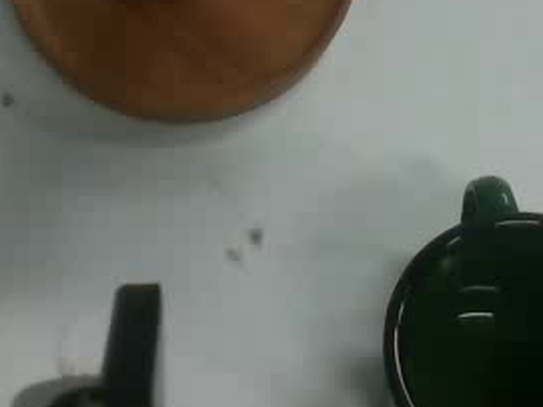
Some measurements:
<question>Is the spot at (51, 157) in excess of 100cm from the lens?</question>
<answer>No.</answer>
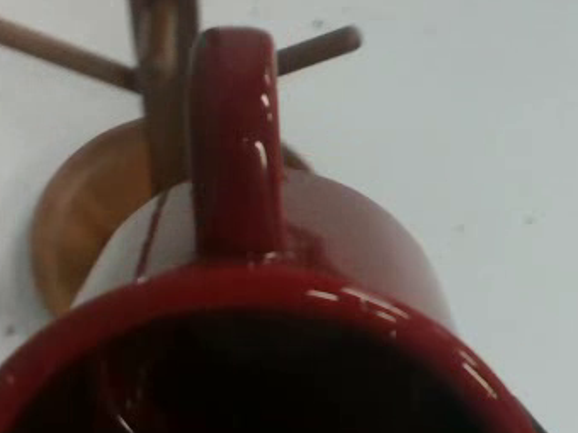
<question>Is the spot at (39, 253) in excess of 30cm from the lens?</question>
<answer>Yes.</answer>
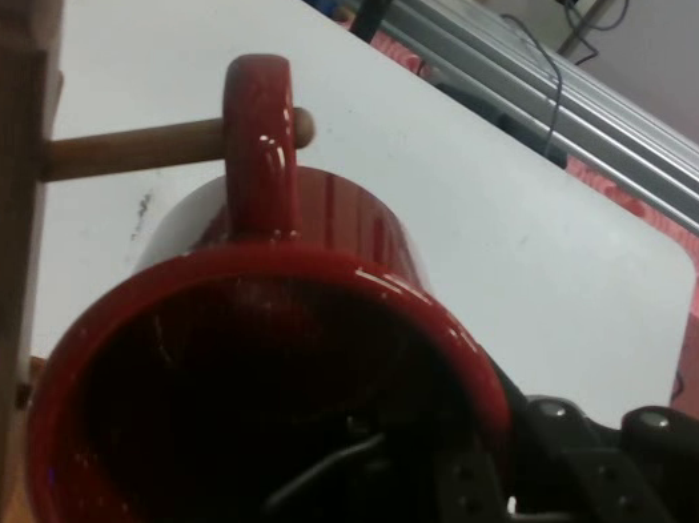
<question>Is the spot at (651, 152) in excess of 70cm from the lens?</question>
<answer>Yes.</answer>
